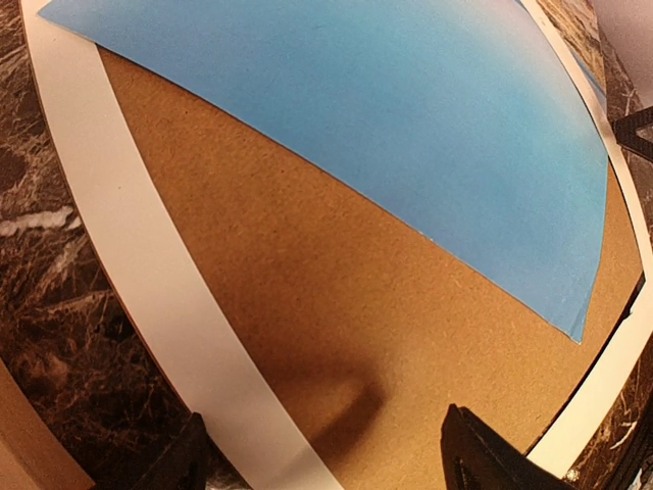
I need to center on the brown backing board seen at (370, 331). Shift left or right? right
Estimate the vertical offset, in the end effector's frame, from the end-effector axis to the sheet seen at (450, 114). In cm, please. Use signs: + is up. +8.3
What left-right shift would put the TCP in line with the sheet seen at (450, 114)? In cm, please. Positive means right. +5.5
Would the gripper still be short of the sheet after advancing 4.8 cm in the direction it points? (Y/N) Y
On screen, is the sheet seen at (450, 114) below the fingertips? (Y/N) N
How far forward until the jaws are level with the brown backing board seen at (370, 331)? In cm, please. 3.1
